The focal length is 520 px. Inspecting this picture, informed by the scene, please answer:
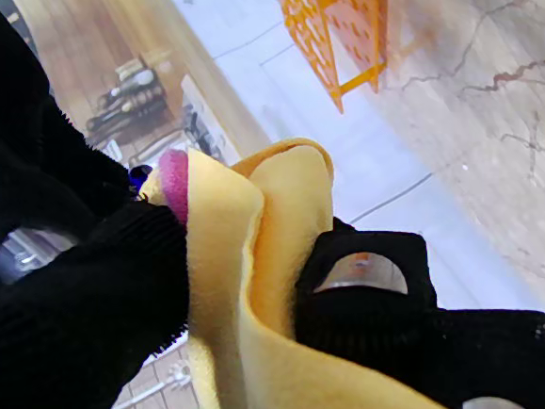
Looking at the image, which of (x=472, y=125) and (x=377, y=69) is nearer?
(x=472, y=125)

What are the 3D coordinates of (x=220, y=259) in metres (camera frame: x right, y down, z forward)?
(-0.008, 0.009, 0.088)

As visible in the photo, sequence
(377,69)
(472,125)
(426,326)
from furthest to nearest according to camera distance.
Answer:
(377,69), (472,125), (426,326)

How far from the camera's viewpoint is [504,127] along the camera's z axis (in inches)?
11.63

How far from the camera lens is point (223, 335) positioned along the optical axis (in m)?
0.08

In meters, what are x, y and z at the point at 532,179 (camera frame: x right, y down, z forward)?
(0.159, -0.017, 0.296)

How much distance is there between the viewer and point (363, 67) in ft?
1.58

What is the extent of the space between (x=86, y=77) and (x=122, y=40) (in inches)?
3.01

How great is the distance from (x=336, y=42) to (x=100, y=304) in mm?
486

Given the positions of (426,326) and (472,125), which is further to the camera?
(472,125)

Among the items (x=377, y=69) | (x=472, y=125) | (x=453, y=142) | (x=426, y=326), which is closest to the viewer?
(x=426, y=326)

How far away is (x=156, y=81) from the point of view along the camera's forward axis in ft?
2.49

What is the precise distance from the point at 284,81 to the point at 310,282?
0.63m

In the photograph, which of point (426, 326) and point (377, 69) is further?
point (377, 69)

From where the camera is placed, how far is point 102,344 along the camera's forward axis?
0.230ft

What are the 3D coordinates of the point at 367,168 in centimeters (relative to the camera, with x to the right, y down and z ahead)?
(10.6, -4.0, 56.9)

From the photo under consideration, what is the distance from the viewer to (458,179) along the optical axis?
1.460 ft

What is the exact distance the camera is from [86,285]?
0.250 feet

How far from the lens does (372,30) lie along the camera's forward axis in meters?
0.41

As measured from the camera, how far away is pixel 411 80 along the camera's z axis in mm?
416

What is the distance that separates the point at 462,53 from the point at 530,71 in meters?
0.07

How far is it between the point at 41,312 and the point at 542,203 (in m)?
0.30

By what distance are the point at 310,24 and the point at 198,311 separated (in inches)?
14.25
